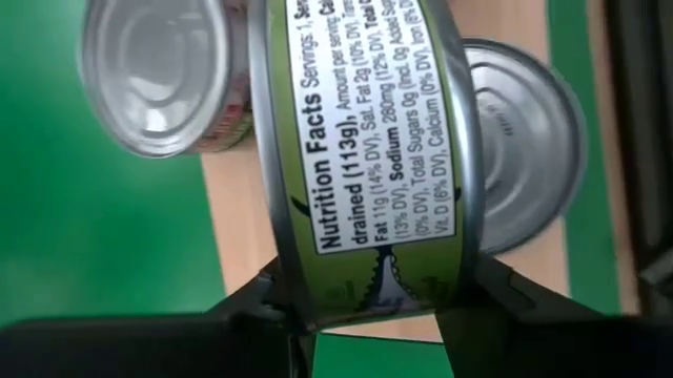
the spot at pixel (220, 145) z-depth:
16 cm
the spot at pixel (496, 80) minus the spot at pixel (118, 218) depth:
-21 cm
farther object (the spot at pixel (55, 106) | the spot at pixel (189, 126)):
the spot at pixel (55, 106)
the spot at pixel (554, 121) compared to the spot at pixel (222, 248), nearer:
the spot at pixel (554, 121)
